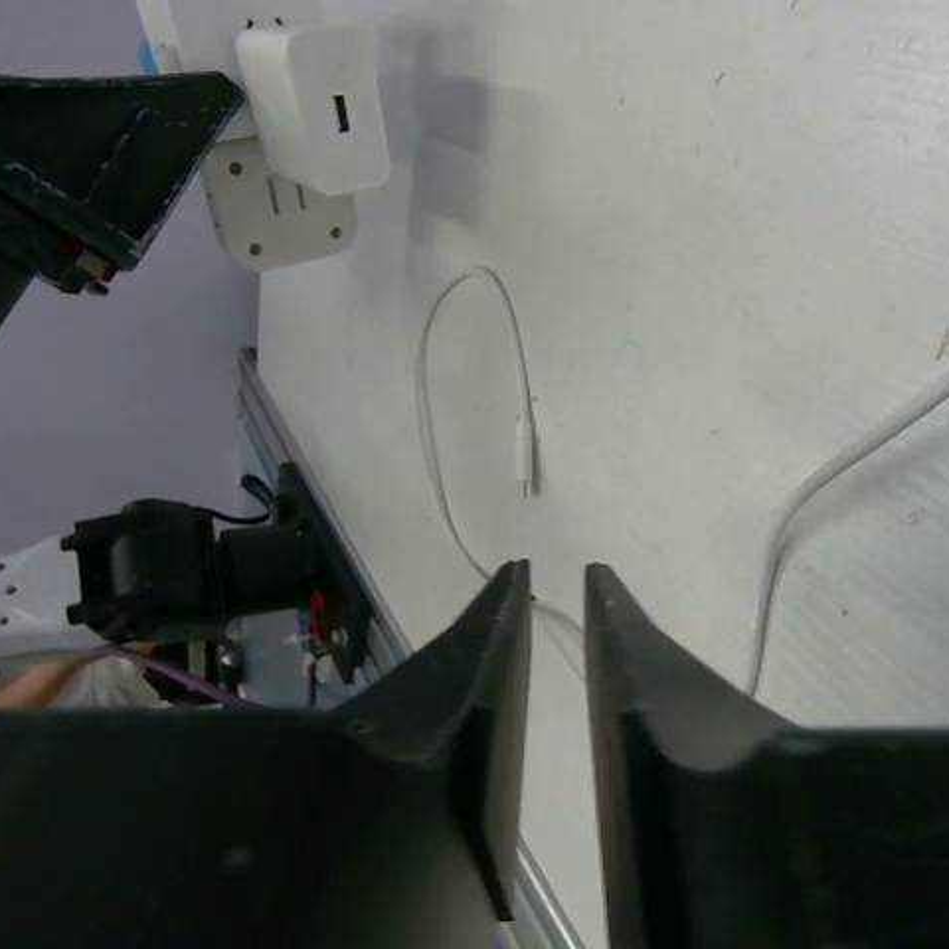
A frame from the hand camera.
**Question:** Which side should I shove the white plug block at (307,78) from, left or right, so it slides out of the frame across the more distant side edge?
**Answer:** Left.

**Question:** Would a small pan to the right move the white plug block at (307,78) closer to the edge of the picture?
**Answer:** Yes.

